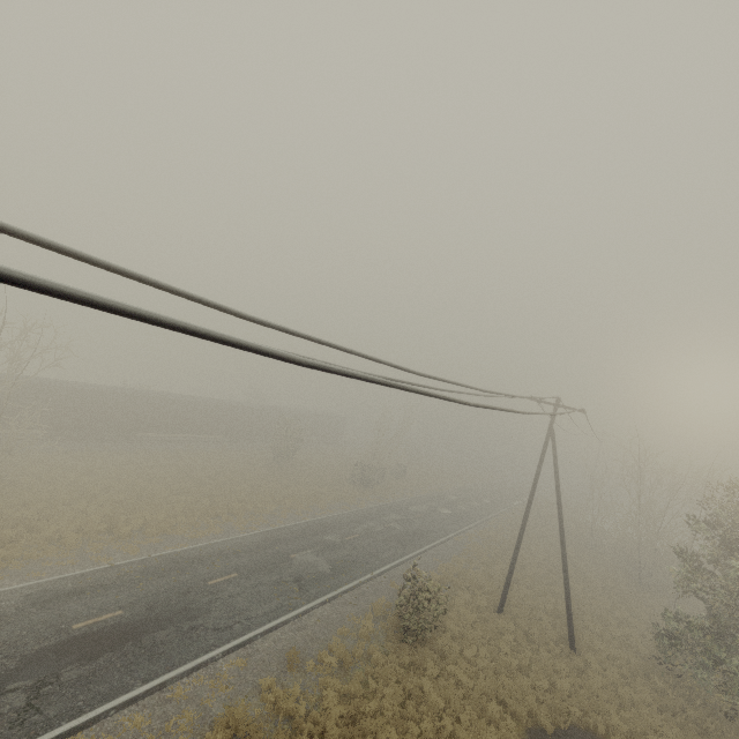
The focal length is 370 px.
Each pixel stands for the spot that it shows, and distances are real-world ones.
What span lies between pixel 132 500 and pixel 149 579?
376 inches

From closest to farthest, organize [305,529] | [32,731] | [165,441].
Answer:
[32,731], [305,529], [165,441]

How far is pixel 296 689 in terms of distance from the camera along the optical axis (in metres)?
12.0

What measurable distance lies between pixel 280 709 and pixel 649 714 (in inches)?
590

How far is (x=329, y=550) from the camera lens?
896 inches

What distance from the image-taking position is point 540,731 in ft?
43.5

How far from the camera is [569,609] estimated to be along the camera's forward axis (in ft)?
59.4

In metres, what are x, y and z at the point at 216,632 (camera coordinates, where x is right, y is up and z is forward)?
(-5.78, -9.93, 13.96)

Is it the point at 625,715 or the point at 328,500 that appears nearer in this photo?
the point at 625,715

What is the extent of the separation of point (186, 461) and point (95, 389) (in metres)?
9.85

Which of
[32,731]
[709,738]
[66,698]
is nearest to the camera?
[32,731]

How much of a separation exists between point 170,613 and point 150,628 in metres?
0.98

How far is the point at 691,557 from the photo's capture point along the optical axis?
15828 millimetres

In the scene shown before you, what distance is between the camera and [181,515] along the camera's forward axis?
920 inches

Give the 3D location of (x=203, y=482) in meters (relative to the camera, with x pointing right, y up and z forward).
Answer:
(-13.48, -9.16, 30.06)

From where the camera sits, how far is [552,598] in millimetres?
22672

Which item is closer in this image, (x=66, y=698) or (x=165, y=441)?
(x=66, y=698)

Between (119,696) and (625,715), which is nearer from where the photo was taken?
(119,696)

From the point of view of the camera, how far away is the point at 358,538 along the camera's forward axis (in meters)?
25.5

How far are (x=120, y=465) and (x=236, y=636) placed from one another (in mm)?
21140

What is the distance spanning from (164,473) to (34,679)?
2048 cm
